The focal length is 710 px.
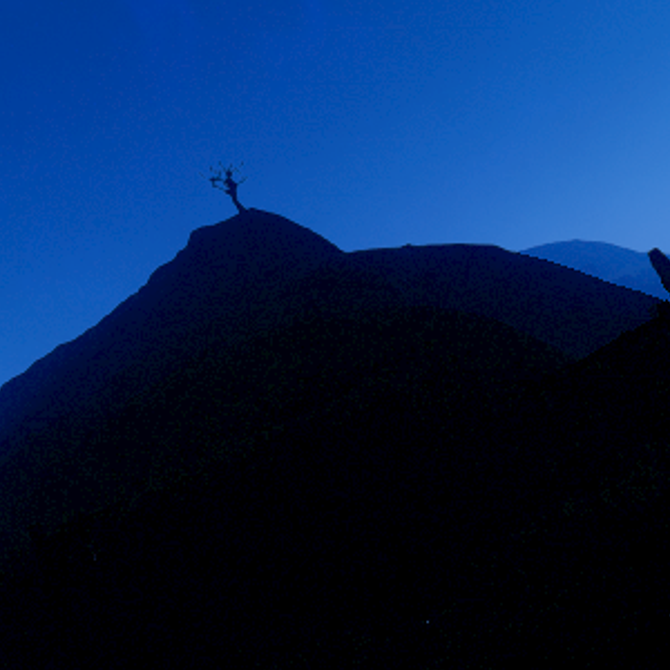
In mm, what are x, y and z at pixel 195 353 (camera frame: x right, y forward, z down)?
(-5317, 26370, 689)

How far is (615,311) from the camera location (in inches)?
1326

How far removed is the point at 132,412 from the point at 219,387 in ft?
11.9

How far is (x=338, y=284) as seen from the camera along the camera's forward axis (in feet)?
94.6

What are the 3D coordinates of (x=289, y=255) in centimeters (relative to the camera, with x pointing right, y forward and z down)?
(-276, 4054, -454)

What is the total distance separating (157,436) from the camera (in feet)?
60.6

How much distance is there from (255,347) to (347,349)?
2.61m

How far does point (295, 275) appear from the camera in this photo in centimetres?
3356

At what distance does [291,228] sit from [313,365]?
2557cm

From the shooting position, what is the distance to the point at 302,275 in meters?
33.4

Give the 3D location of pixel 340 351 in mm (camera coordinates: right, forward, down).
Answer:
(63, 18768, 420)

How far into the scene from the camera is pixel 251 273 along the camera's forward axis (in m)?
38.8

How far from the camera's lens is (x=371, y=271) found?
32.1m

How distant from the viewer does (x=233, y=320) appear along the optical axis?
28.7 metres

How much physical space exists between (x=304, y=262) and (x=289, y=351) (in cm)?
1996

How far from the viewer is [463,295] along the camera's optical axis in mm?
35557

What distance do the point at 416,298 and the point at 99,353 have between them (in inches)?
784
